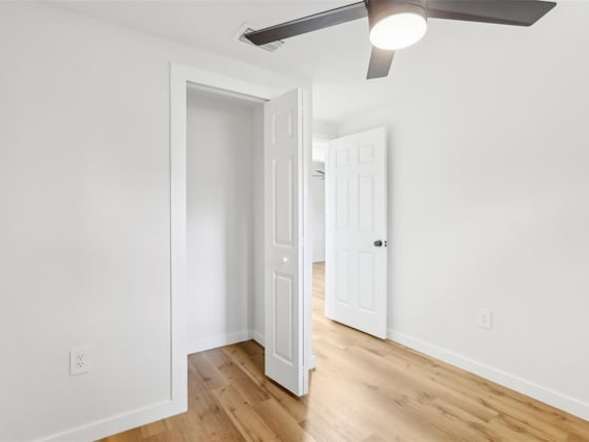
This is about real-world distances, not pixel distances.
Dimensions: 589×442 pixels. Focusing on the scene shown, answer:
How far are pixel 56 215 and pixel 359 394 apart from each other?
2.22 meters

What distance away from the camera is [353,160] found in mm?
3388

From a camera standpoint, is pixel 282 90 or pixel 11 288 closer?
pixel 11 288

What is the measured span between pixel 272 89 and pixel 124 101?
107cm

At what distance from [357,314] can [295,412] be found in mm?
1548

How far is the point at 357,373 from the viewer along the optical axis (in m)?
2.46

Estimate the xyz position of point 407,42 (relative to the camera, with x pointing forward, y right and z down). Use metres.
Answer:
(1.18, 0.43, -0.69)

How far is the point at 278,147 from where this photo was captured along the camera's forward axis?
7.57ft

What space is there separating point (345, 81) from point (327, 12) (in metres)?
1.57

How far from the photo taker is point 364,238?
327cm

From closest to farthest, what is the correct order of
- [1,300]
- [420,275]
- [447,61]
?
[1,300], [447,61], [420,275]

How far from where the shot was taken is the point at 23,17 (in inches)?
63.7

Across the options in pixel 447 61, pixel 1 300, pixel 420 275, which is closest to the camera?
pixel 1 300

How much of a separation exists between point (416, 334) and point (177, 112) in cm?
277

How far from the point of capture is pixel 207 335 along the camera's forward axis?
2.99 meters

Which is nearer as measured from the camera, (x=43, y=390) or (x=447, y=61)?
(x=43, y=390)

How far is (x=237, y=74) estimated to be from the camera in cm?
229

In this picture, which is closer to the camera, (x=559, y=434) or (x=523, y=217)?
(x=559, y=434)

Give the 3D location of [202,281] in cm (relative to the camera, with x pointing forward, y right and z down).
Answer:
(300, -90, 59)

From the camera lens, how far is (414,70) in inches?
96.5

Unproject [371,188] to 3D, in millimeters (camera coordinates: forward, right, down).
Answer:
(3204, 809, -343)

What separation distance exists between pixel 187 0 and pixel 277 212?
1382mm

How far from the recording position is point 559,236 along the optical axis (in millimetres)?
1985
